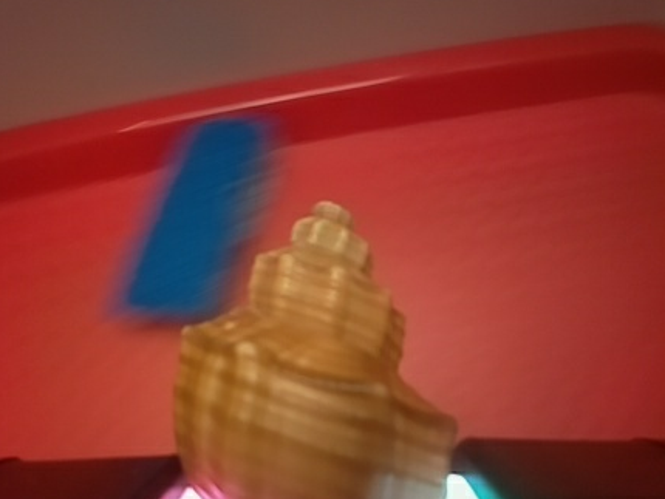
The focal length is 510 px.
Operator: Estimate depth: the spot at (633,155). Report lengths in centimetres.
Robot: 19.0 centimeters
Operator: closer one? the spot at (602,331) / the spot at (416,121)
Robot: The spot at (602,331)
Operator: Quick one: depth of the spot at (277,0)? Report lengths in centimetres.
Robot: 16.2 centimeters
Operator: Checking: how far is the spot at (405,62) from my camera right now? Report lengths in centimetres.
Robot: 18.5 centimeters
Operator: How far off is the spot at (56,380) from whoever took this picture? Report lengths in centimetres.
Robot: 16.5 centimeters
Operator: Any idea how far the spot at (405,62) is from the spot at (277,0)? Report lengths in centimetres.
Robot: 5.0 centimeters
